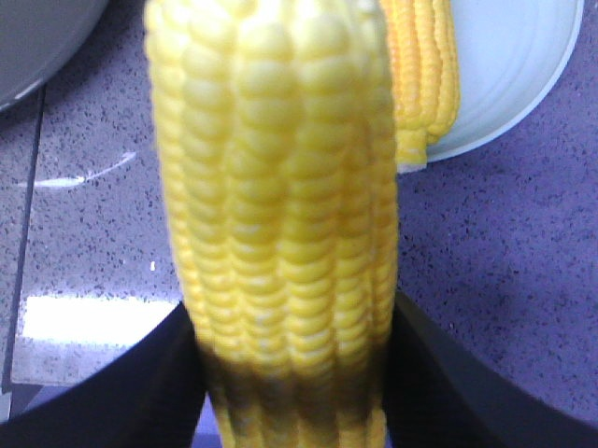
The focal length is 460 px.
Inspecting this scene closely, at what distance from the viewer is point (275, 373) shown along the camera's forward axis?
9.1cm

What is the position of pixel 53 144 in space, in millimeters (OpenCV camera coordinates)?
(-133, -35, 251)

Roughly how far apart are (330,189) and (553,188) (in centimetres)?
21.6

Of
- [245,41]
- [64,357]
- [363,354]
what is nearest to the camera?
[245,41]

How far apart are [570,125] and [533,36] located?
0.169 ft

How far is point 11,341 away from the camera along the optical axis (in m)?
0.24

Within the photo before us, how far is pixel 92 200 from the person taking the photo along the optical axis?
0.25 m

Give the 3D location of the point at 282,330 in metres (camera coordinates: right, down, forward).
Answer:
(-0.003, 0.023, 0.086)

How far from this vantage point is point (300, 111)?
2.65 inches

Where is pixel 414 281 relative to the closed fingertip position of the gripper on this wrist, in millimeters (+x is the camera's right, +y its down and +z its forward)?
(60, 8, 123)

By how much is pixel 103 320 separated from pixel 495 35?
0.842 feet

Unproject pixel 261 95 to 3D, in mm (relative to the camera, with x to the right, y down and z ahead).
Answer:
(-6, -16, 66)

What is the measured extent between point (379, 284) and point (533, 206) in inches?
7.46

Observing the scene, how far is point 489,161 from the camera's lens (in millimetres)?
249

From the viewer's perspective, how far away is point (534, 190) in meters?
0.25

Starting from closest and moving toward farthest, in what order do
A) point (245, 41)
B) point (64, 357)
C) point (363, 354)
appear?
point (245, 41)
point (363, 354)
point (64, 357)

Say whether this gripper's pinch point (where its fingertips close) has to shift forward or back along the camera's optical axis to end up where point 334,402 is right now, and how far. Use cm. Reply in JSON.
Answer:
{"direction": "back", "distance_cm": 2.4}

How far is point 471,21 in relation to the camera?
0.25 metres

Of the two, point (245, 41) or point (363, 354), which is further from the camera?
point (363, 354)

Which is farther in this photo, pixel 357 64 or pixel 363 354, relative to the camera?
pixel 363 354

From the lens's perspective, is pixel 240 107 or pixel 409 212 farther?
pixel 409 212

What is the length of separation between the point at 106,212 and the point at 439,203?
177 millimetres

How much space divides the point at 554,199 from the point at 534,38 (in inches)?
3.37

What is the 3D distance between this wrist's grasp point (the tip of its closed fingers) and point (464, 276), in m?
0.15

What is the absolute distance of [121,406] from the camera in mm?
67

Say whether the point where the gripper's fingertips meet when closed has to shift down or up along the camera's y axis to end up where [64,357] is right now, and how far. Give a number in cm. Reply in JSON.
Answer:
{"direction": "down", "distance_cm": 4.6}

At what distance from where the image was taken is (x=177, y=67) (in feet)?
0.22
